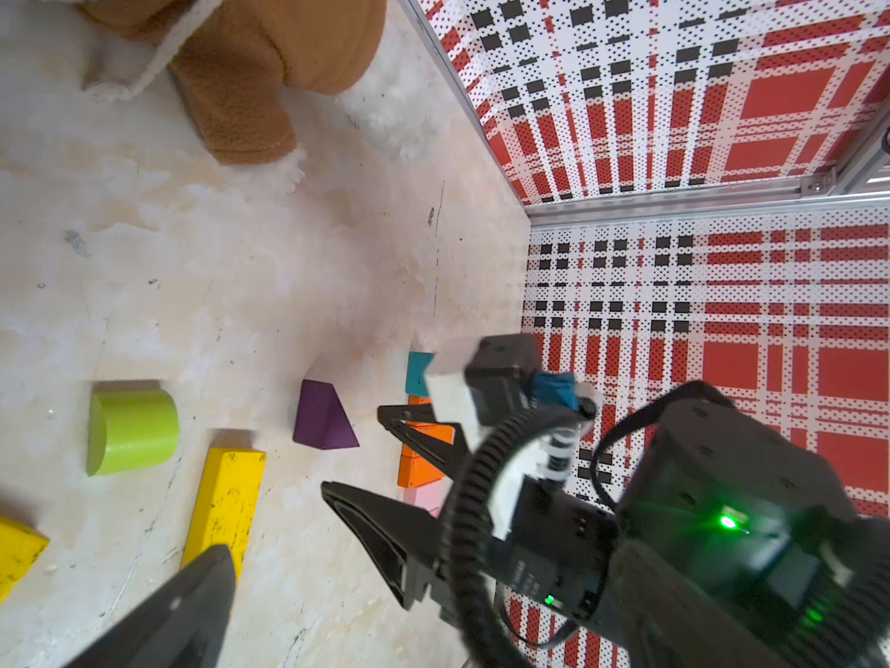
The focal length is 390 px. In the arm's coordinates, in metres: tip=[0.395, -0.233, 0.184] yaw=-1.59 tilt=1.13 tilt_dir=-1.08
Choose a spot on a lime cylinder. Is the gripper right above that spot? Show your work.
Lime cylinder: at (133, 419)
Spot straight below the gripper: (114, 469)
Gap right in the image ≈ 0.006 m
Gap up in the image ≈ 0.020 m
Image right, in the arm's axes = (cos(yaw), sin(yaw)) = (cos(-1.59), sin(-1.59)) = (-0.019, -1.000)
Image up, in the arm's axes = (-sin(yaw), cos(yaw)) = (1.000, -0.019)
Move = gap right * image right + gap up * image up = 0.006 * (-0.019, -1.000) + 0.020 * (1.000, -0.019) = (0.020, -0.006) m
New position = tip + move = (0.395, -0.233) + (0.020, -0.006) = (0.415, -0.239) m
Length of the move = sqrt(0.020^2 + (-0.006)^2) = 0.021 m
Lined up (within 0.02 m)? 0.021 >= 0.02, so no
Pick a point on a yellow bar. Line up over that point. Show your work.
Yellow bar: at (221, 513)
Spot straight below the gripper: (114, 469)
Gap right in the image ≈ 0.050 m
Gap up in the image ≈ -0.036 m
Image right, in the arm's axes = (cos(yaw), sin(yaw)) = (cos(-1.59), sin(-1.59)) = (-0.019, -1.000)
Image up, in the arm's axes = (-sin(yaw), cos(yaw)) = (1.000, -0.019)
Move = gap right * image right + gap up * image up = 0.050 * (-0.019, -1.000) + (-0.036) * (1.000, -0.019) = (-0.037, -0.049) m
New position = tip + move = (0.395, -0.233) + (-0.037, -0.049) = (0.358, -0.282) m
Length of the move = sqrt((-0.037)^2 + (-0.049)^2) = 0.061 m
Lined up to begin with (within 0.02 m)? 0.061 >= 0.02, so no
